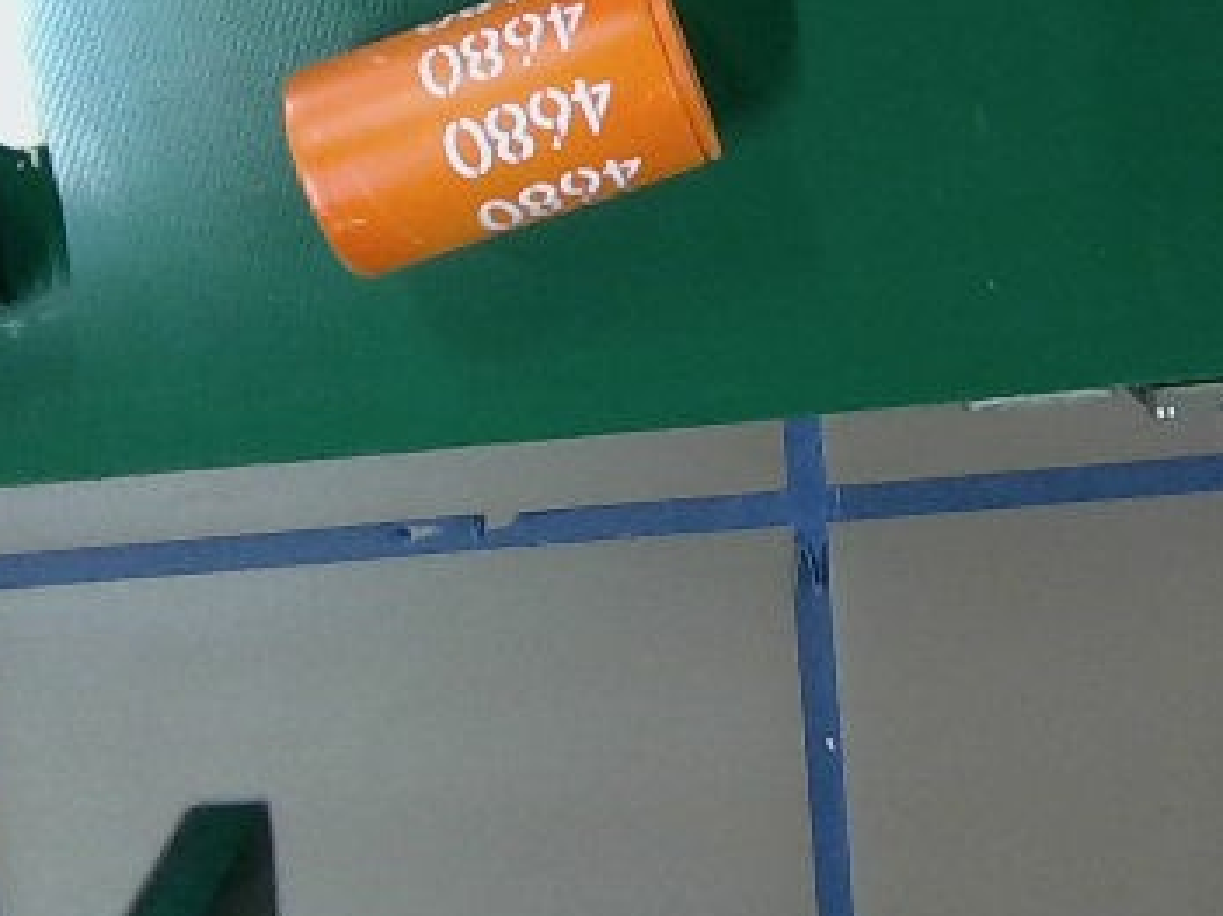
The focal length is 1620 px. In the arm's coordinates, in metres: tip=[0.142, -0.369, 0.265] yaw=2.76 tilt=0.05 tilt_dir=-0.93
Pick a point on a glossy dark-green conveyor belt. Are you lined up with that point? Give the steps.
Glossy dark-green conveyor belt: at (1081, 36)
Spot straight below the gripper: (733, 426)
Offset right in the image: about 0.075 m
Offset up in the image: about 0.084 m
Image right, in the arm's axes = (cos(yaw), sin(yaw)) = (cos(2.76), sin(2.76)) = (-0.928, 0.372)
Image up, in the arm's axes = (-sin(yaw), cos(yaw)) = (-0.372, -0.928)
Move = offset right * image right + offset up * image up = 0.075 * (-0.928, 0.372) + 0.084 * (-0.372, -0.928) = (-0.101, -0.050) m
New position = tip + move = (0.142, -0.369) + (-0.101, -0.050) = (0.041, -0.419) m
Length of the move = sqrt((-0.101)^2 + (-0.050)^2) = 0.113 m
Lined up (within 0.02 m)? 0.113 >= 0.02, so no
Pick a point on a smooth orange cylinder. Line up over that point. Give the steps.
Smooth orange cylinder: at (503, 120)
Spot straight below the gripper: (733, 426)
Offset right in the image: about -0.044 m
Offset up in the image: about 0.070 m
Image right, in the arm's axes = (cos(yaw), sin(yaw)) = (cos(2.76), sin(2.76)) = (-0.928, 0.372)
Image up, in the arm's axes = (-sin(yaw), cos(yaw)) = (-0.372, -0.928)
Move = offset right * image right + offset up * image up = -0.044 * (-0.928, 0.372) + 0.070 * (-0.372, -0.928) = (0.015, -0.081) m
New position = tip + move = (0.142, -0.369) + (0.015, -0.081) = (0.157, -0.450) m
Length of the move = sqrt(0.015^2 + (-0.081)^2) = 0.082 m
Lined up to begin with (within 0.02 m)? 0.082 >= 0.02, so no
